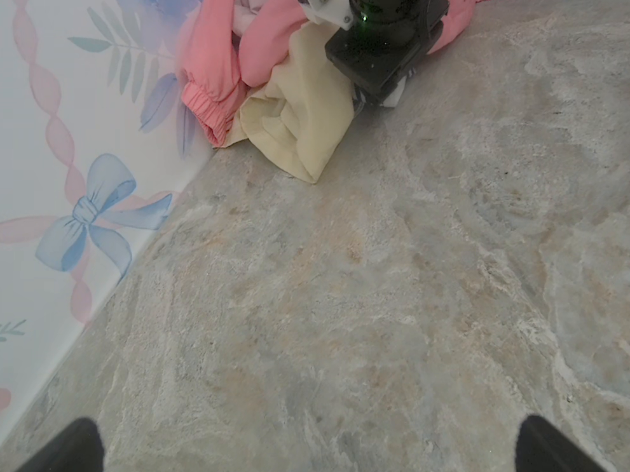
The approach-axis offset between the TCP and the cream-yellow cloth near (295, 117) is 41.4 centimeters.
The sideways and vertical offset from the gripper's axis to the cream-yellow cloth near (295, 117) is 1.1 centimeters to the left and 6.1 centimeters down.
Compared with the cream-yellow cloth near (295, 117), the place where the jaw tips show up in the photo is lower.
